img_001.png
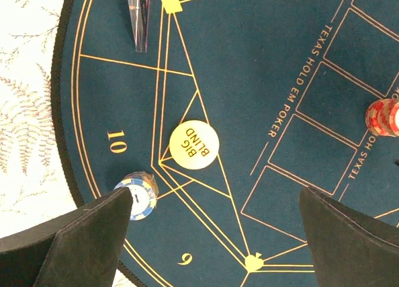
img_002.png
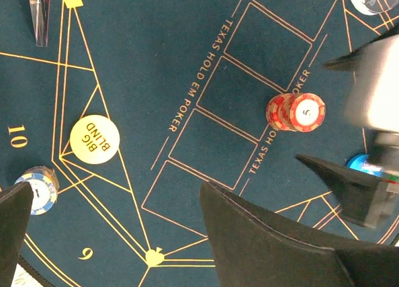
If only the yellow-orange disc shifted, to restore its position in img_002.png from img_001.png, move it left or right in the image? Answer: left
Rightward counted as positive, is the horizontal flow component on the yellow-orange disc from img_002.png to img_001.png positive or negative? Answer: positive
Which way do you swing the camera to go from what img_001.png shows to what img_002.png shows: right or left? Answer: right
